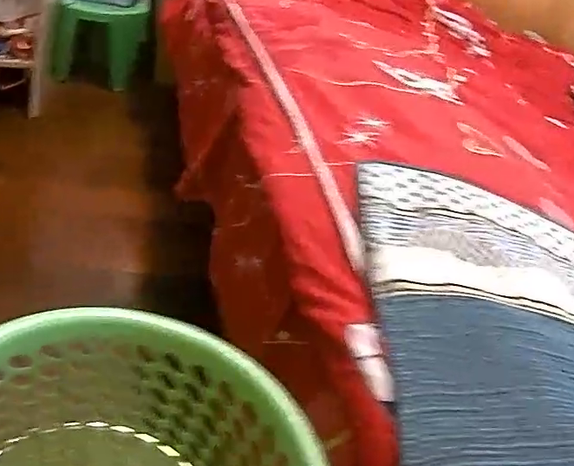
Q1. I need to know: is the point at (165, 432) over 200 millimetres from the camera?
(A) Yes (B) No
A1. A

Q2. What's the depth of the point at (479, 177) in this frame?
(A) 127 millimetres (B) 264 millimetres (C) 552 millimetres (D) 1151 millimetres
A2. C

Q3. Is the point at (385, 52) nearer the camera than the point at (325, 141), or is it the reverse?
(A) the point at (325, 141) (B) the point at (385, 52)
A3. A

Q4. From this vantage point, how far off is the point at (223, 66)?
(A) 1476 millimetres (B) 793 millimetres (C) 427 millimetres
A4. B

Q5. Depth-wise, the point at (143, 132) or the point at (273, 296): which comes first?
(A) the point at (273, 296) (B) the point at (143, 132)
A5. A

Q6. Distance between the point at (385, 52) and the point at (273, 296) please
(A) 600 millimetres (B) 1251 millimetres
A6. A

